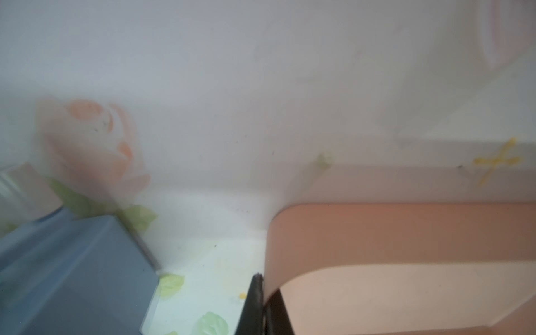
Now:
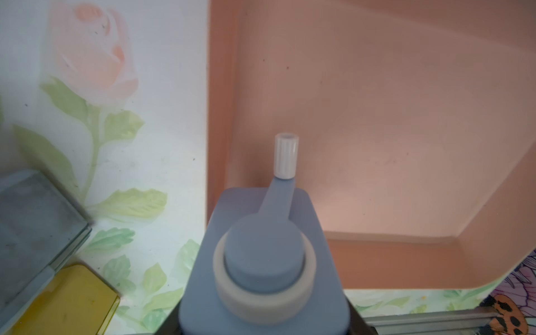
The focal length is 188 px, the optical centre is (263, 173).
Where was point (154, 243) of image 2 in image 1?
[170, 315]
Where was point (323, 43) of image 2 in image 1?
[388, 129]
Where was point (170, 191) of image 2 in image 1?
[188, 274]
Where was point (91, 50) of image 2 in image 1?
[91, 148]
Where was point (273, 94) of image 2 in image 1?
[315, 184]
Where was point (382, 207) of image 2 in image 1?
[430, 282]
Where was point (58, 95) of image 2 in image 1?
[55, 194]
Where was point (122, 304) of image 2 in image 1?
out of view
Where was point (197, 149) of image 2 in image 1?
[219, 237]
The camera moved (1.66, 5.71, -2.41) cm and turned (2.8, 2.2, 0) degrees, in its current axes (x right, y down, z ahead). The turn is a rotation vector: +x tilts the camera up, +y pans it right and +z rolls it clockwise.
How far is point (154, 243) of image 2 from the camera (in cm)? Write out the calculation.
Same point in image 1: (170, 315)
Lens distortion: small, but non-square pixels can throw off triangulation
Depth by eye ≈ 16.9 cm
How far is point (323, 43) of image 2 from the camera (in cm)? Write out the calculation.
Same point in image 1: (388, 129)
Lens distortion: small, but non-square pixels can throw off triangulation
Depth by eye ≈ 11.0 cm
